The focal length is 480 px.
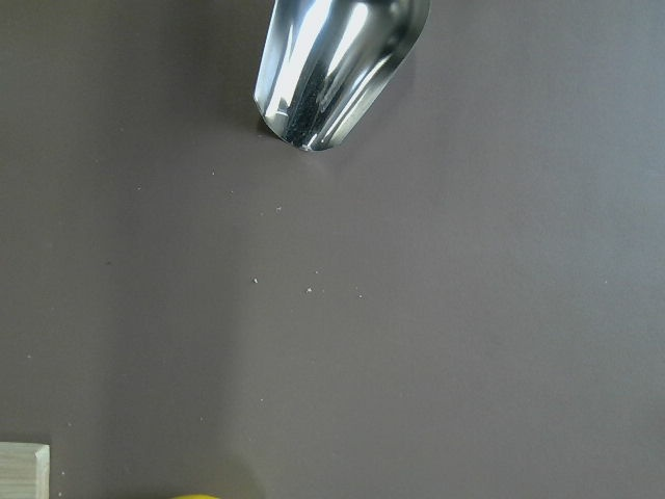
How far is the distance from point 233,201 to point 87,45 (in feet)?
0.505

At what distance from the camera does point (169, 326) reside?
13.94 inches

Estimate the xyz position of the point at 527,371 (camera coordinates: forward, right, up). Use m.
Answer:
(0.363, 0.146, -0.093)

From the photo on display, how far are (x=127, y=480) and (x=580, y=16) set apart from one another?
1.587 ft

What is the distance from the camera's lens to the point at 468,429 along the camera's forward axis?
362 millimetres

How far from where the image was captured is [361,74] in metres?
0.333

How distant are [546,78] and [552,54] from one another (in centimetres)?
1.9

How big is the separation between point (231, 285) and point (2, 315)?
16.8cm

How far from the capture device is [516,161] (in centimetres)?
35.9

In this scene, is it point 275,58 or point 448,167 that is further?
point 448,167

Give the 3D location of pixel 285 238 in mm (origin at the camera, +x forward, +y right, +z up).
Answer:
(355, -36, 7)

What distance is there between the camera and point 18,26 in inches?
13.63

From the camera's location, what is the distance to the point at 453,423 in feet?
1.188

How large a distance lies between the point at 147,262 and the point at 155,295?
0.99 inches

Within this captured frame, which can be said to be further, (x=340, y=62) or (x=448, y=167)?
(x=448, y=167)

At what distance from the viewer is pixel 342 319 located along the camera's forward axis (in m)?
0.358

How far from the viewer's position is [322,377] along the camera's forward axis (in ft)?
1.176

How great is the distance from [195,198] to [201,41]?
0.375 feet

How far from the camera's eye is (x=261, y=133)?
1.159 feet

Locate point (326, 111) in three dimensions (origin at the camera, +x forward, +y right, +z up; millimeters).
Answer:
(339, -5, 96)
